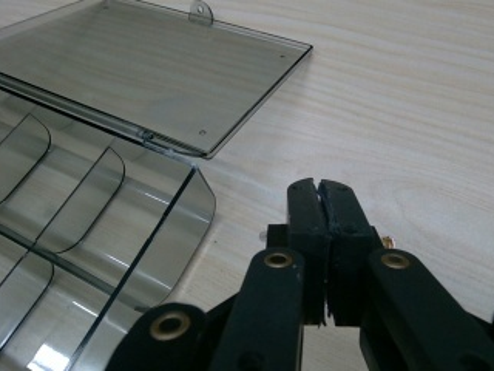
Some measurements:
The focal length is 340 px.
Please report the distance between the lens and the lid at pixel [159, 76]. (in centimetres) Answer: 22.7 centimetres
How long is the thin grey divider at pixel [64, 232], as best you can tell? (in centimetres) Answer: 6.1 centimetres
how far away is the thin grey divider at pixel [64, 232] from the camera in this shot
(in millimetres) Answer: 179 millimetres
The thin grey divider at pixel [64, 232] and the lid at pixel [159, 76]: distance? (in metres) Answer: 0.115 metres
